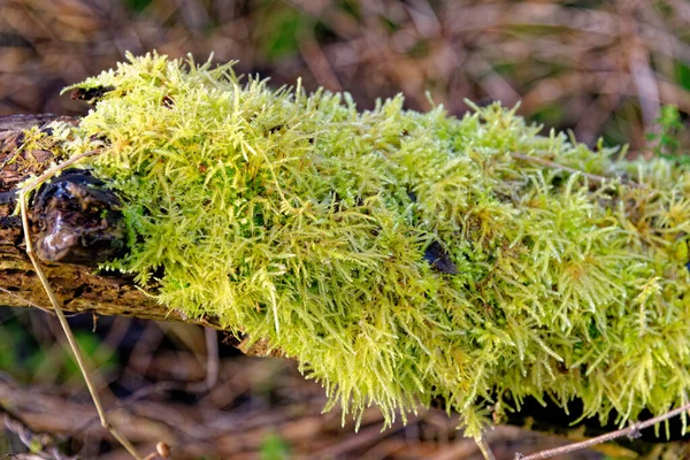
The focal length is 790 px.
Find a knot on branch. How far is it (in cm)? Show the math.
Location: (77, 220)
Endpoints: (50, 183), (107, 259)
Apparent size = √((107 - 50)² + (259 - 183)²) = 95 px
Physical size ≈ 2.7 cm
Distance = focal length × physical size / apparent size = 790 × 2.7 / 95 = 22.5 cm
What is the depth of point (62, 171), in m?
0.232
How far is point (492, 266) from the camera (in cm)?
26.0
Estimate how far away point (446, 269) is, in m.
0.255
